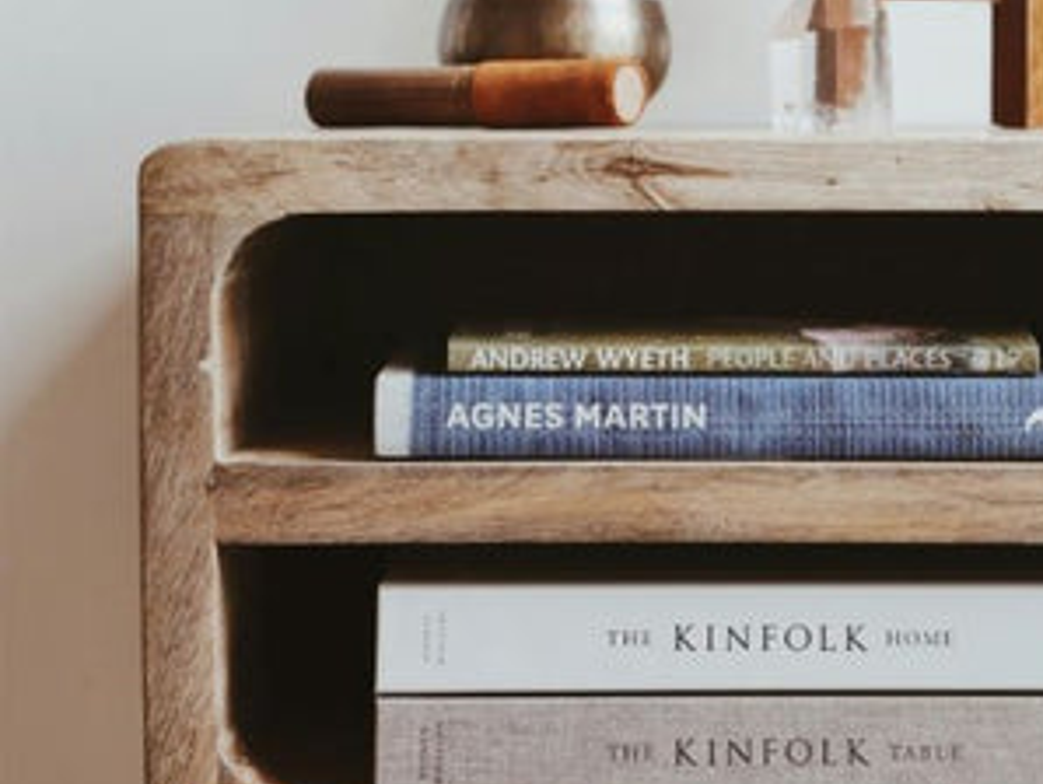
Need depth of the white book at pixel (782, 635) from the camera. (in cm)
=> 106.1
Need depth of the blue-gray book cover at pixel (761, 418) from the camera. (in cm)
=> 105.6
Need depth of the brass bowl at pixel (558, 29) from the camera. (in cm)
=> 117.5
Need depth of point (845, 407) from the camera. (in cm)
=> 105.6
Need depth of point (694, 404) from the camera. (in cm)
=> 105.8
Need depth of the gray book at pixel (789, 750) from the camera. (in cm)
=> 105.1
